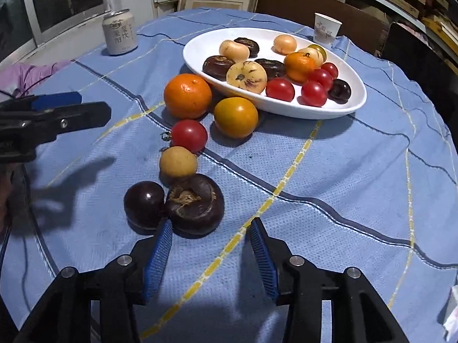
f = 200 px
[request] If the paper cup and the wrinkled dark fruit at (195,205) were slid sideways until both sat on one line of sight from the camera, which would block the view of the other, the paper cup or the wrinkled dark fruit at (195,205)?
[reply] the wrinkled dark fruit
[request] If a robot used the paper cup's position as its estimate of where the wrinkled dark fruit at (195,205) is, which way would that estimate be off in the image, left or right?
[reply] right
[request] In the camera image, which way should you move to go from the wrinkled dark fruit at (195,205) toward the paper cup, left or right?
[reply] right
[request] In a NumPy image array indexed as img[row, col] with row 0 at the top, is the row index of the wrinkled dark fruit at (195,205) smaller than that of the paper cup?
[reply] no
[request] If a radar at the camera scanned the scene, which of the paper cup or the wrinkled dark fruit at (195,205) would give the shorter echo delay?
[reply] the wrinkled dark fruit
